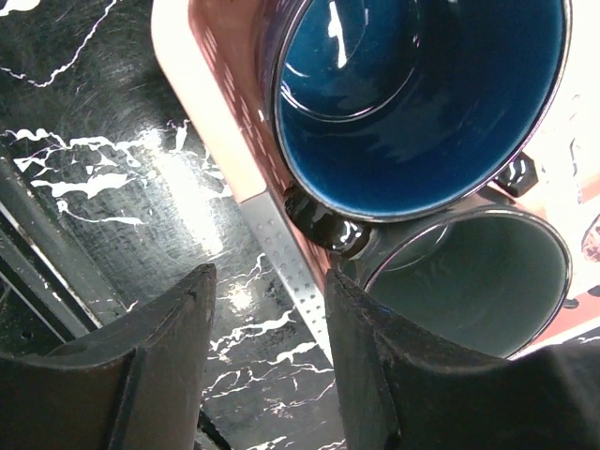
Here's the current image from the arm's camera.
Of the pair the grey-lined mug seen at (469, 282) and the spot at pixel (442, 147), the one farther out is the grey-lined mug seen at (469, 282).
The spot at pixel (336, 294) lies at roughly 0.12 meters from the camera.
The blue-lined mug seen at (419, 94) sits 0.18 meters from the camera.
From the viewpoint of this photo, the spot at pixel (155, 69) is 0.18 meters away.
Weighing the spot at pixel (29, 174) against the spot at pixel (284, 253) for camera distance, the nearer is the spot at pixel (284, 253).
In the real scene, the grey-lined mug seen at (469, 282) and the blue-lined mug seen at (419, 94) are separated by 0.10 meters, point to point.
